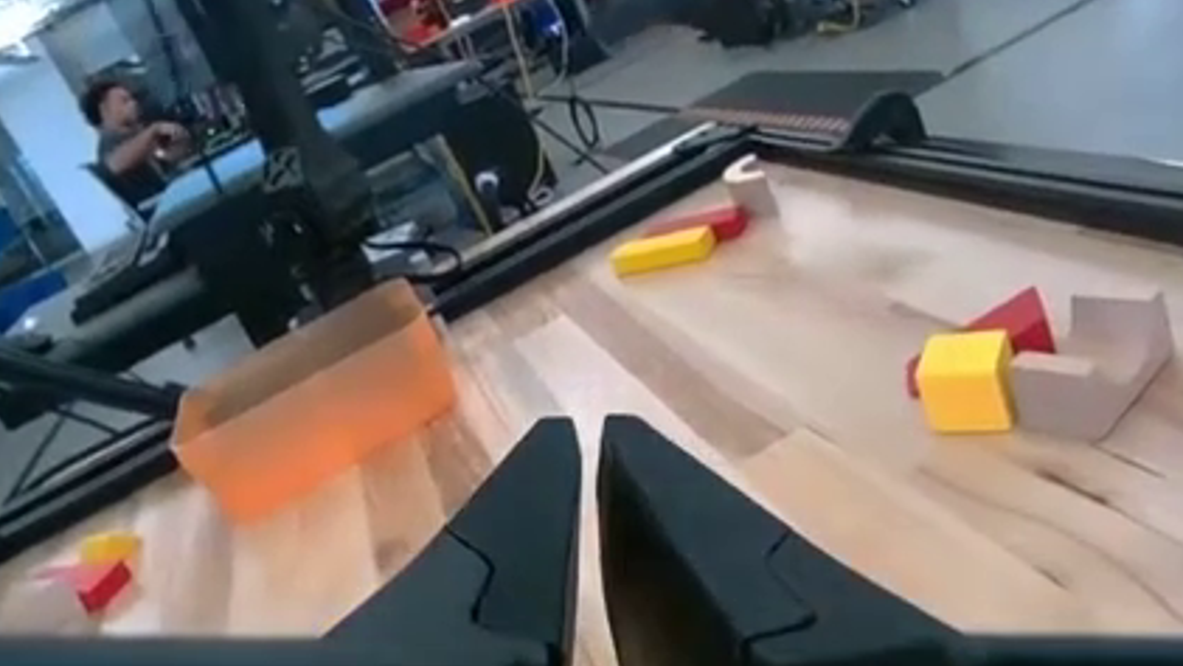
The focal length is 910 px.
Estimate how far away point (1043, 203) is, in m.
0.488
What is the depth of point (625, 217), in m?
0.791
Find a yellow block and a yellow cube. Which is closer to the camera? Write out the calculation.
Yellow block: at (681, 248), depth ≈ 65.4 cm
Yellow cube: at (962, 369), depth ≈ 35.9 cm
Depths: 35.9 < 65.4
Closer: yellow cube
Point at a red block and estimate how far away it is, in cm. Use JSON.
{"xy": [1018, 318], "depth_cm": 38.1}
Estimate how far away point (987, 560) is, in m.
0.307
